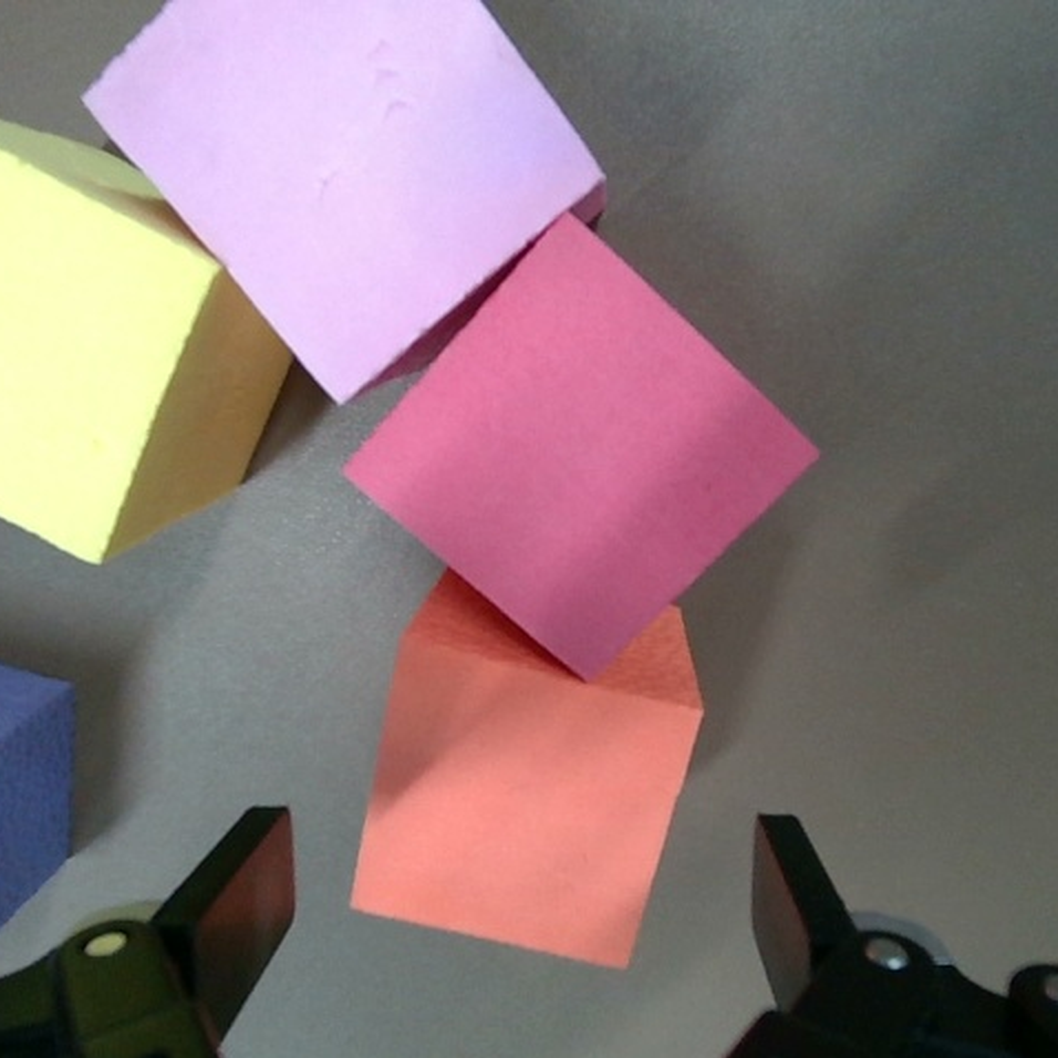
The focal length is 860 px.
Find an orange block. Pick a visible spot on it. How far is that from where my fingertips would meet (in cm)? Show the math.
Where the fingertips would meet: pixel (524, 864), depth ≈ 16.4 cm
Orange block: pixel (530, 780), depth ≈ 16.7 cm
Forward = object depth − fingertip depth = 16.7 − 16.4 = 0.3 cm
Right of the fingertips ≈ 0.1 cm
Down from the fingertips ≈ -1.5 cm
Distance = √(forward² + right² + down²) = √(0.3² + 0.1² + (-1.5)²) = 1.5 cm
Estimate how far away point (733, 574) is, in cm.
21.6
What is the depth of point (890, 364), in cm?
20.1
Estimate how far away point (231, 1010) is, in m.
0.13
